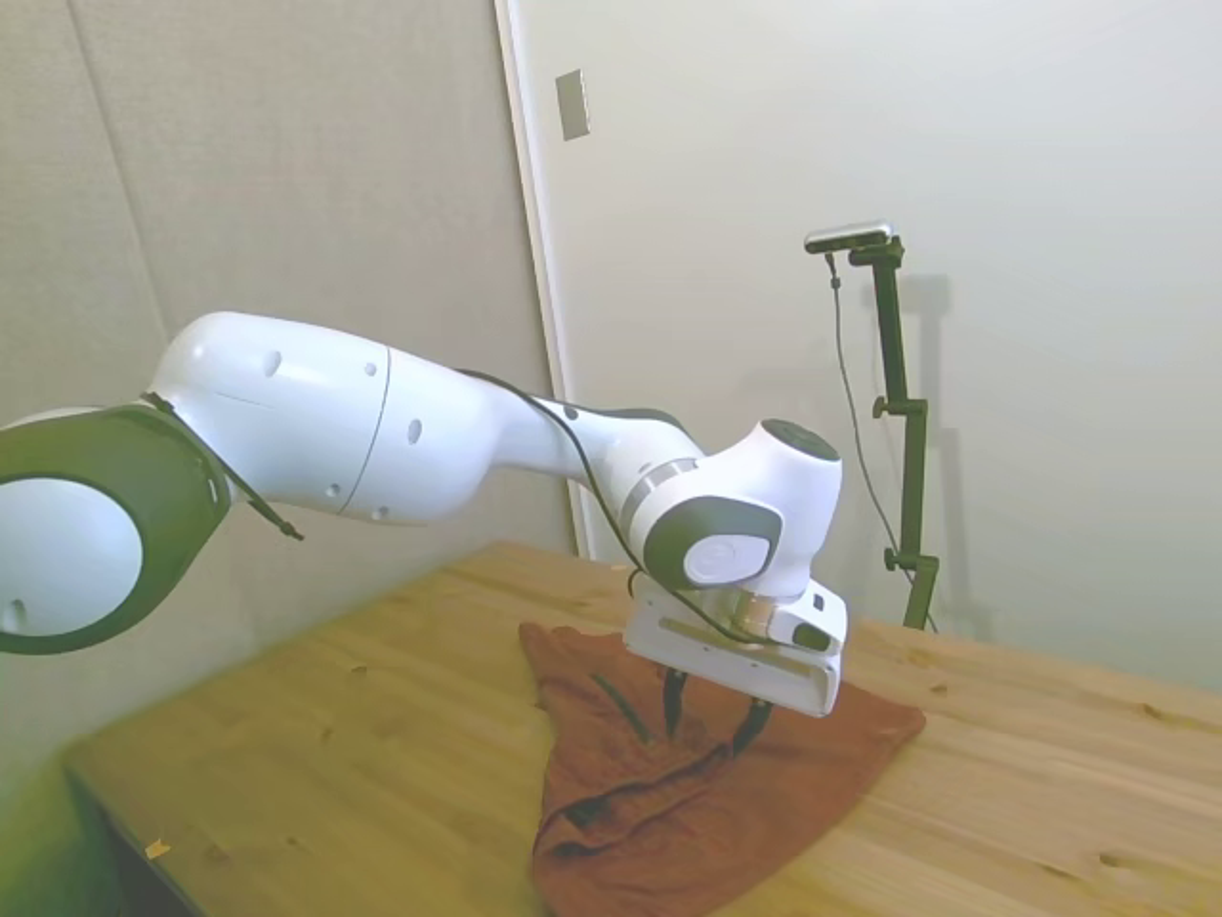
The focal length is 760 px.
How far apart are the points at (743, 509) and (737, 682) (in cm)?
21.1
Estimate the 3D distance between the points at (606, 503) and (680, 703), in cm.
23.1
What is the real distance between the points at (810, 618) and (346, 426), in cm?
40.7
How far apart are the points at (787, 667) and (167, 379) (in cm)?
52.4
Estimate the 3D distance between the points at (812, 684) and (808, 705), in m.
0.023
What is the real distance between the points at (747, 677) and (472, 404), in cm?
37.6
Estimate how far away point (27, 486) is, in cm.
31.7
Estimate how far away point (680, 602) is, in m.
0.677
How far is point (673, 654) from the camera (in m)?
0.699
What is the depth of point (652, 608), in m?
0.687
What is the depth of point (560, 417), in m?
0.604
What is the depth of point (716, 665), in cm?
68.8
